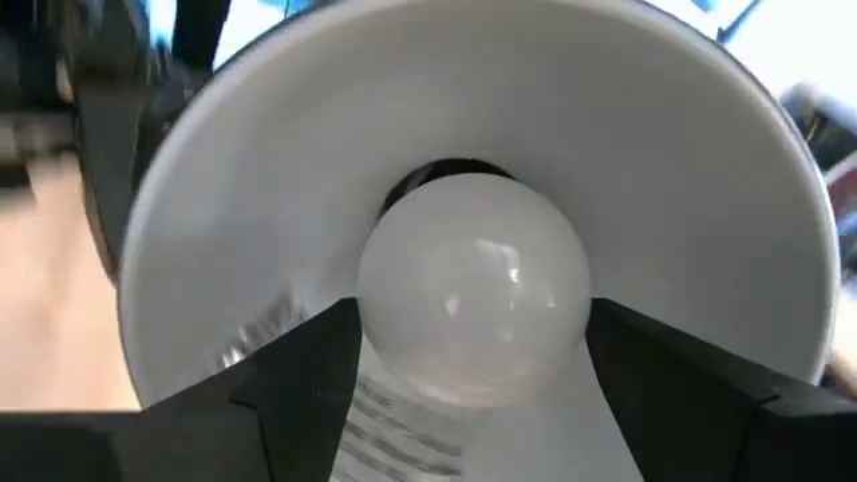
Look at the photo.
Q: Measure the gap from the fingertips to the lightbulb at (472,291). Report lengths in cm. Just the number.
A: 1.8
